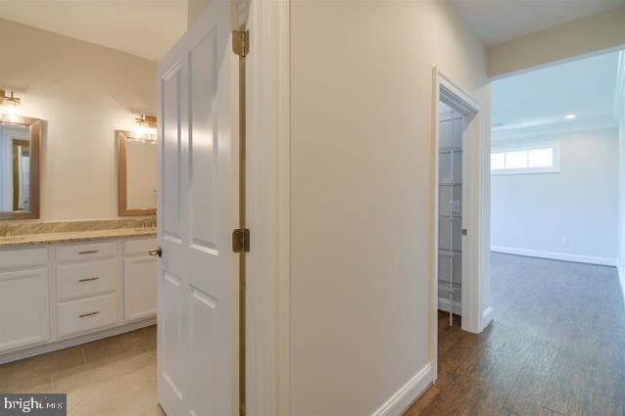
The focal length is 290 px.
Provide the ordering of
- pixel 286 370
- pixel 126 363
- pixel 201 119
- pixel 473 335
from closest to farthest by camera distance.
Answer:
pixel 286 370
pixel 201 119
pixel 126 363
pixel 473 335

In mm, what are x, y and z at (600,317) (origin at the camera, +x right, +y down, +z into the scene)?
(2941, 1117, 2921)

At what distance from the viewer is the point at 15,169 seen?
2395 mm

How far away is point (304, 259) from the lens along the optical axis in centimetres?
109

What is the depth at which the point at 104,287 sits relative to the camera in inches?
97.7

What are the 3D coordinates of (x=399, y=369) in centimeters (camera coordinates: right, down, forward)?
(48, 90, 160)

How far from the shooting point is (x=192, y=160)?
1.35 metres

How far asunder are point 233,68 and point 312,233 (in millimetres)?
680

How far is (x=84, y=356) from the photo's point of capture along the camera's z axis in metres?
2.24

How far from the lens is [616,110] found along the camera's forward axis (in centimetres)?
417

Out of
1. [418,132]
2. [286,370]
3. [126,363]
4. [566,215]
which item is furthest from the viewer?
[566,215]

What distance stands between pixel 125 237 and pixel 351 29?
250 cm

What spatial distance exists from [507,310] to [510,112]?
3291 millimetres

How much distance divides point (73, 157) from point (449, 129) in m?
3.70

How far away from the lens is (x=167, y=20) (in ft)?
7.77

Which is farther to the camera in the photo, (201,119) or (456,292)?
(456,292)

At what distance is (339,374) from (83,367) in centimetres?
201

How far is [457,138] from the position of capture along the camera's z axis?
117 inches

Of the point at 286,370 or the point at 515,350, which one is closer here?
the point at 286,370

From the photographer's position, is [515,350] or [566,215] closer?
[515,350]

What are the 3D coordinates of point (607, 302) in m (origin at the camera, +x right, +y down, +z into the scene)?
(3.43, 1.10, 3.32)

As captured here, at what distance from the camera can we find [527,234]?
19.6ft

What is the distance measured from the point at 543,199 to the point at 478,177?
15.1 feet
